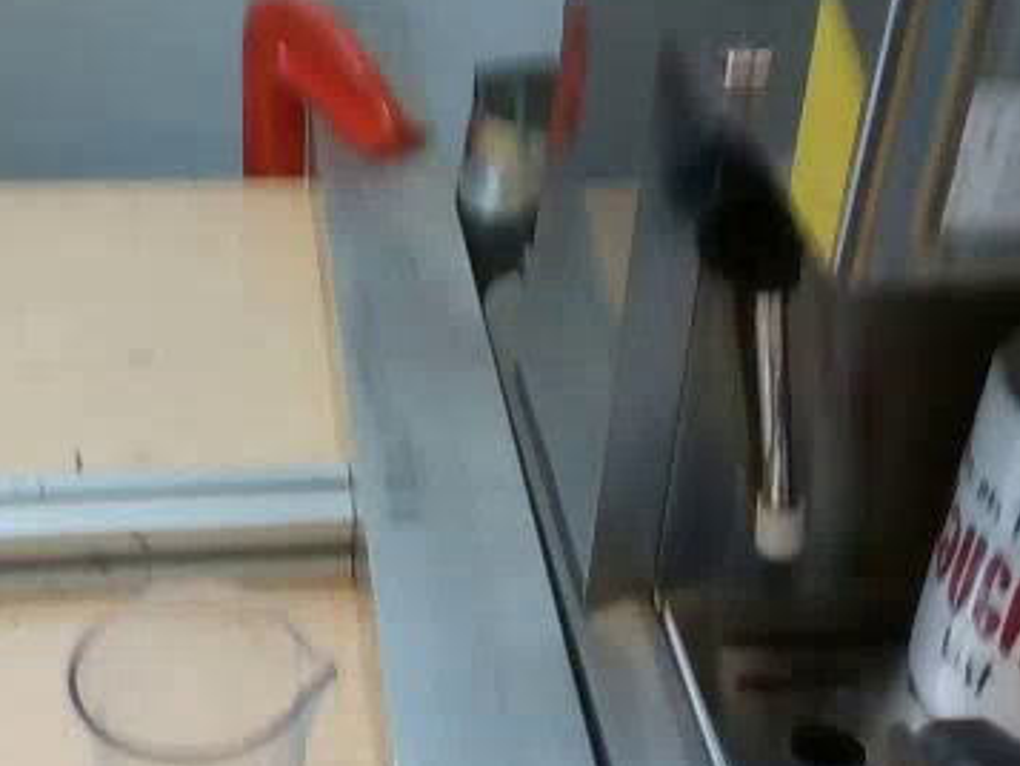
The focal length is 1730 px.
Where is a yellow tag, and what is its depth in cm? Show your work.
Location: (838, 84)
Endpoints: (811, 242), (847, 16)
Span in pixels = √((847 − 811)² + (242 − 16)²) = 229 px
True span ≈ 3.8 cm
Depth = focal length × true span / span in pixels = 1730 × 3.8 / 229 = 28.7 cm
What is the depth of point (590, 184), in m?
0.457
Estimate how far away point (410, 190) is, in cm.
66.4
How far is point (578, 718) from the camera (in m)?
0.444
